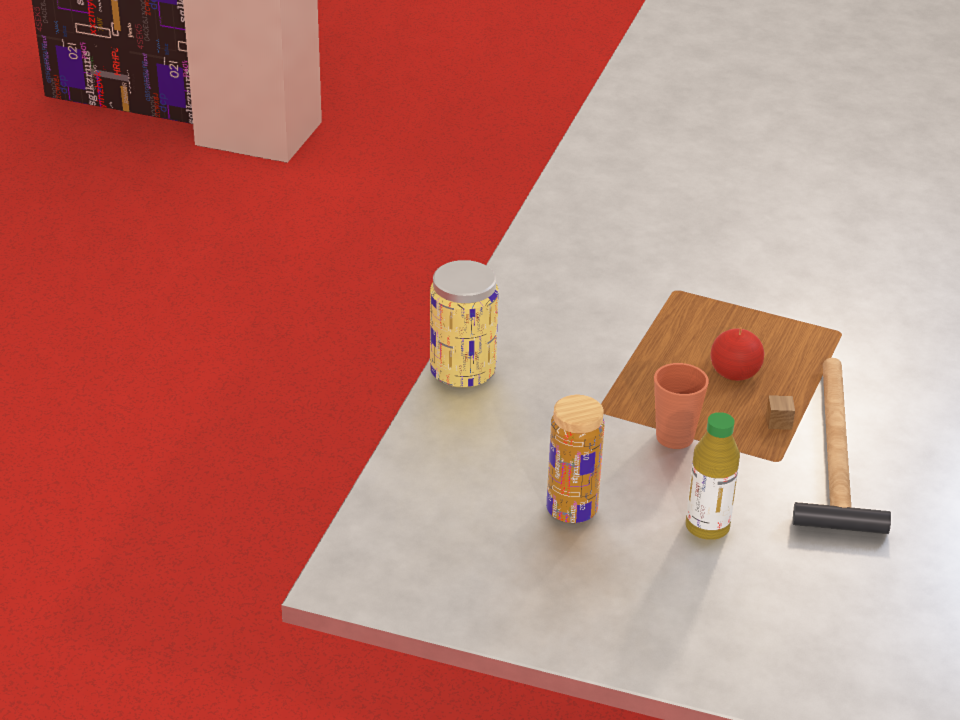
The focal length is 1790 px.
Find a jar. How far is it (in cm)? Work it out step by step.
Position in the image: (575, 458)
Edges: (549, 456), (601, 460)
Apparent span = √((601 − 549)² + (460 − 456)²) = 52 px
Real span ≈ 5.9 cm
Distance = focal length × real span / apparent span = 1790 × 5.9 / 52 = 203.1 cm
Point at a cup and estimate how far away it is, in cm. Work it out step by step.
Position in the image: (678, 403)
Edges: (681, 363), (681, 448)
Apparent span = 448 − 363 = 85 px
Real span ≈ 10.4 cm
Distance = focal length × real span / apparent span = 1790 × 10.4 / 85 = 219.0 cm
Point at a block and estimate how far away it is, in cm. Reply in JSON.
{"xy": [780, 412], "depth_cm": 222.1}
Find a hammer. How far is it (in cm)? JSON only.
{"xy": [838, 470], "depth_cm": 213.4}
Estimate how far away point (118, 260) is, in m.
3.82
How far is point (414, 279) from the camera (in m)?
3.79
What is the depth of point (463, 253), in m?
3.87
